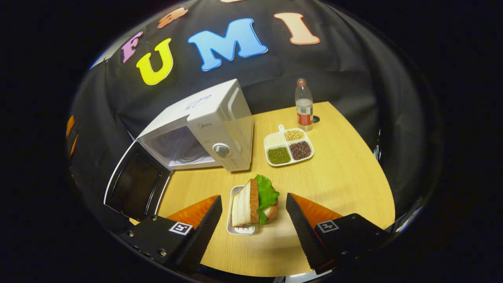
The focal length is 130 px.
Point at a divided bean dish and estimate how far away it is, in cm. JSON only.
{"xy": [288, 147], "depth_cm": 39.0}
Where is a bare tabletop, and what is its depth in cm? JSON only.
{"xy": [346, 180], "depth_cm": 25.5}
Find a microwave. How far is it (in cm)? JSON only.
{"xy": [200, 129], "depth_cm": 26.4}
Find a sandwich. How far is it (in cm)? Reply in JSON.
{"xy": [255, 200], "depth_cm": 20.7}
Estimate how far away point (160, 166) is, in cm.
43.5
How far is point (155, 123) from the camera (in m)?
0.35
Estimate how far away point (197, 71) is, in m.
0.49
